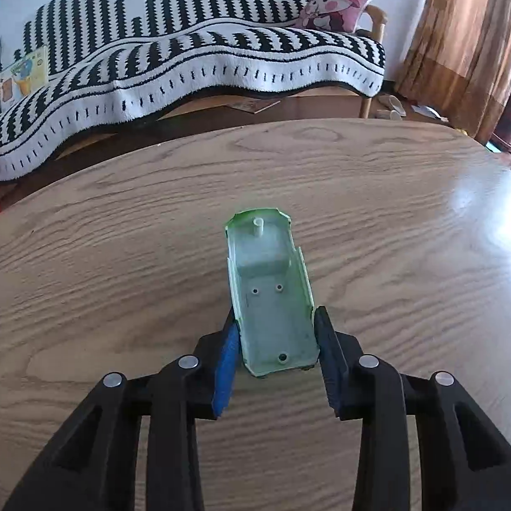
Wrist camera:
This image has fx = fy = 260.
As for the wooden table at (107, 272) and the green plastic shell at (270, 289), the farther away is the wooden table.
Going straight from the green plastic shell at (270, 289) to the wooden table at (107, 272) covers 4 inches.
